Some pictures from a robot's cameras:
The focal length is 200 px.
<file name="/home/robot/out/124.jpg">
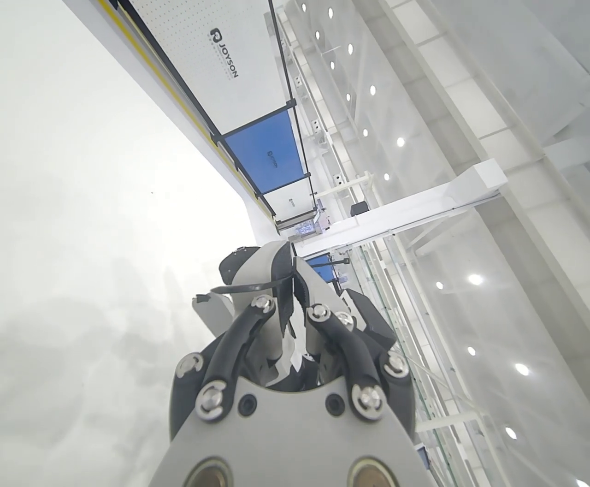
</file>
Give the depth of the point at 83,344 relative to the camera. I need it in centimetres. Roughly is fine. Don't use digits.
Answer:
Sixteen centimetres
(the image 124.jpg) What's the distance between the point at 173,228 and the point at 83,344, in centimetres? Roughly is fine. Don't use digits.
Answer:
Eighteen centimetres
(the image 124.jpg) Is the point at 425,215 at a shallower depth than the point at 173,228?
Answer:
No
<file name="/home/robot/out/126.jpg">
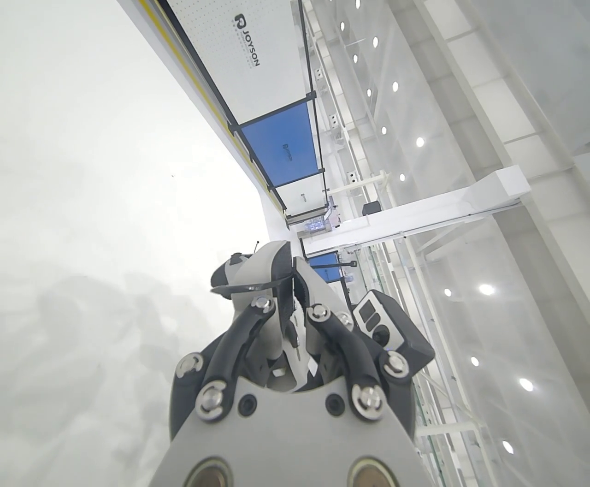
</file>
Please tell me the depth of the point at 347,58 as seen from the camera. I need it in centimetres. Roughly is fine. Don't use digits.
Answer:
Four hundred eighty-six centimetres
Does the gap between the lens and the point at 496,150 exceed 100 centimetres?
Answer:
Yes
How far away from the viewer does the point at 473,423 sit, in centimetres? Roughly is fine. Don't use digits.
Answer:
Three hundred sixty-three centimetres
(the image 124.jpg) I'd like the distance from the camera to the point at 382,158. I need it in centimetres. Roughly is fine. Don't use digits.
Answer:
Four hundred forty-seven centimetres
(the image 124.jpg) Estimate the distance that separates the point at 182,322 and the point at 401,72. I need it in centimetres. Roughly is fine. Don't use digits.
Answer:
Five hundred twelve centimetres
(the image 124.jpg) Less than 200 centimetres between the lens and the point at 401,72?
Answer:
No
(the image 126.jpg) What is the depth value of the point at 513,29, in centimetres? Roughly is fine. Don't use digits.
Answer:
Two hundred sixty-two centimetres
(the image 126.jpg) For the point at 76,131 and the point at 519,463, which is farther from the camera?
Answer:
The point at 519,463
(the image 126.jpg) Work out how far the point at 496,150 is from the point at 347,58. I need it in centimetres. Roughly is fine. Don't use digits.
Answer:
Four hundred seven centimetres
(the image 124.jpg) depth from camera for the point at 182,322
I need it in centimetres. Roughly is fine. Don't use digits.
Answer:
Twenty-six centimetres
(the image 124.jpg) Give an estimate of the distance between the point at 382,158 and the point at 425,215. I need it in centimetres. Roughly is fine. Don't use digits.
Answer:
Two hundred twenty-one centimetres
